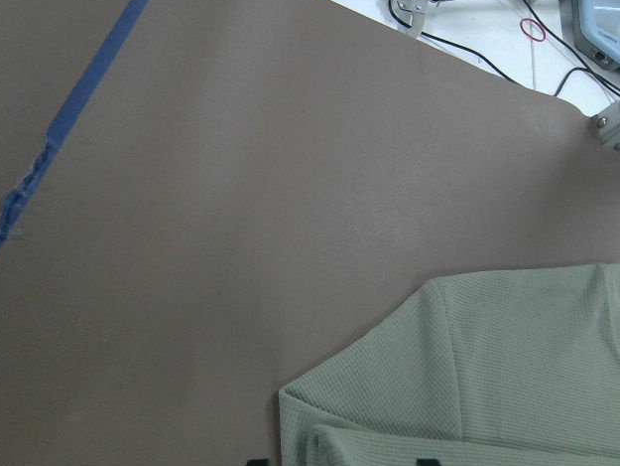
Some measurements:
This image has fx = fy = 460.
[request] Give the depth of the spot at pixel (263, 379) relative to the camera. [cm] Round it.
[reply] approximately 22 centimeters
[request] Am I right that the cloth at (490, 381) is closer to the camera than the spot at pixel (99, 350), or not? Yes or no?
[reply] no
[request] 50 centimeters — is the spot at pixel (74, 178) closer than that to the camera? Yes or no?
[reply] yes
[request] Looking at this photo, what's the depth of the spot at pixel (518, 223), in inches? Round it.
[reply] approximately 13 inches
